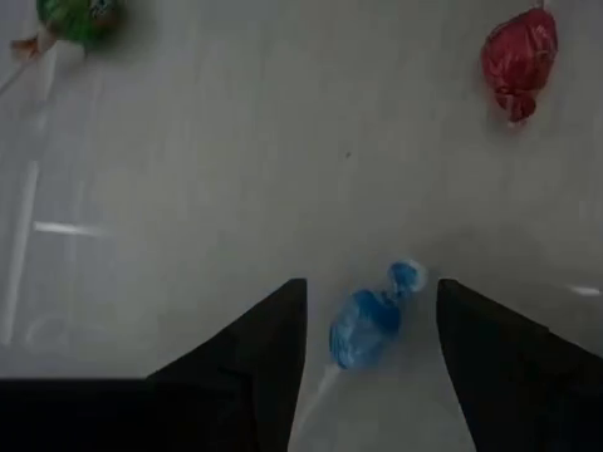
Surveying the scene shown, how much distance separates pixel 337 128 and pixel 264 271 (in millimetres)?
61

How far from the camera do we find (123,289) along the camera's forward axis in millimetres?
186

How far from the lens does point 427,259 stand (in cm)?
13.6

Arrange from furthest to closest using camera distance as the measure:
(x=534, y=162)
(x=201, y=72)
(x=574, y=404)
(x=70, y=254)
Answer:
(x=70, y=254) > (x=201, y=72) > (x=534, y=162) > (x=574, y=404)

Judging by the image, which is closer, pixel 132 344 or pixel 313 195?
pixel 313 195

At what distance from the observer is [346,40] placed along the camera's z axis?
0.506 ft

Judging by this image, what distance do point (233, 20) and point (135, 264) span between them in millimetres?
113

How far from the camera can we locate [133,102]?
192 millimetres

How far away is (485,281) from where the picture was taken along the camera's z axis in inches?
5.06

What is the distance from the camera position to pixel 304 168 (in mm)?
157

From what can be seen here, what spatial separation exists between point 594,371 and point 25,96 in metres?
0.26

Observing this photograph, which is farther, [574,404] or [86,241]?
[86,241]

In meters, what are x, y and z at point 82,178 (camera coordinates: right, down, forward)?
(-0.102, -0.022, 0.200)

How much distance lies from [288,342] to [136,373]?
12.7 cm

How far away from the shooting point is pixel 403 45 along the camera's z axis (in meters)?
0.14

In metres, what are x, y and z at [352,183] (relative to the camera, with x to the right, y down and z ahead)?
(0.019, -0.016, 0.149)

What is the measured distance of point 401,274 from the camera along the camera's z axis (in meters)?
0.14

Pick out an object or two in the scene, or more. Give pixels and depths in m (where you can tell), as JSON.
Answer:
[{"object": "green-wrapped lollipop", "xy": [79, 15]}, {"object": "white table", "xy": [250, 188], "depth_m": 0.165}, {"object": "red-wrapped lollipop", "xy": [518, 62], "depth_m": 0.117}, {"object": "blue-wrapped lollipop", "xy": [364, 323], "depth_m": 0.130}]
